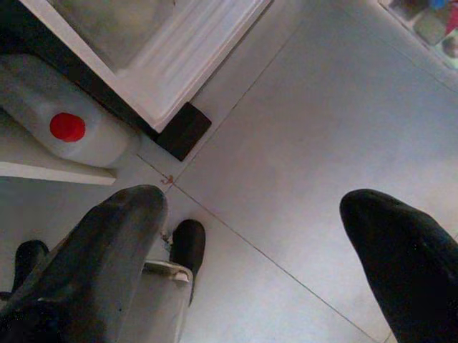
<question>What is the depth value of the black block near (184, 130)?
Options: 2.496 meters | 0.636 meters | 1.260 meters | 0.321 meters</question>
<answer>0.636 meters</answer>
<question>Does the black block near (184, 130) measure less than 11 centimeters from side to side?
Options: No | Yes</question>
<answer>Yes</answer>
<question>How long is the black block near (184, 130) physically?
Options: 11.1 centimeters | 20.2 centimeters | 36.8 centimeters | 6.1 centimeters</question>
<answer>11.1 centimeters</answer>
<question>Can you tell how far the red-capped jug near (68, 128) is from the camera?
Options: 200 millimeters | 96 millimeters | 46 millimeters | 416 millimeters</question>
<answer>416 millimeters</answer>
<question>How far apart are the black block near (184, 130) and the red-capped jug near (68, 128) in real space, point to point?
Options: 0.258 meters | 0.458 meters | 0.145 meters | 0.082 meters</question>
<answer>0.258 meters</answer>
